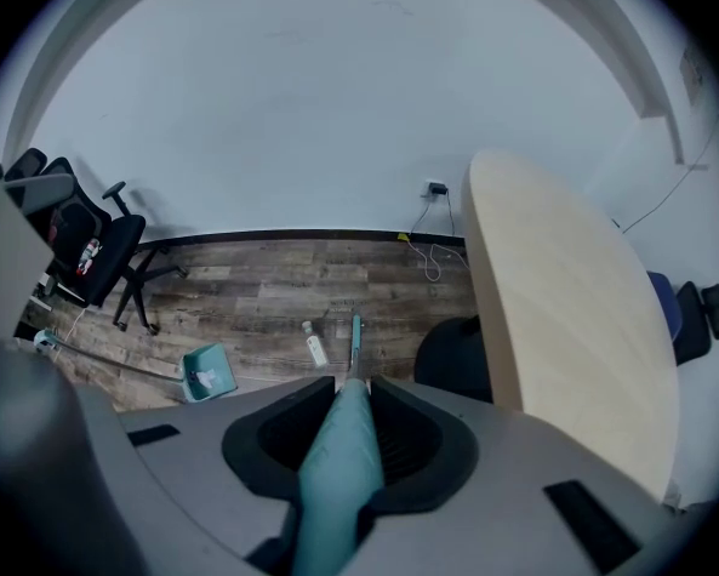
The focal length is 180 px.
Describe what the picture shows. A gripper holds a teal-handled tool over a wood-look floor, with a dustpan, a white bottle, black office chairs and a pale tabletop nearby.
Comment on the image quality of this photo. Wide-angle distortion, slightly dim and soft
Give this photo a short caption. Gripper holding a teal handle indoors
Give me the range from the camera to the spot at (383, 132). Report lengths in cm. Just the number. 56.8
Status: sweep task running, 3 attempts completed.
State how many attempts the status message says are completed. 3 attempts
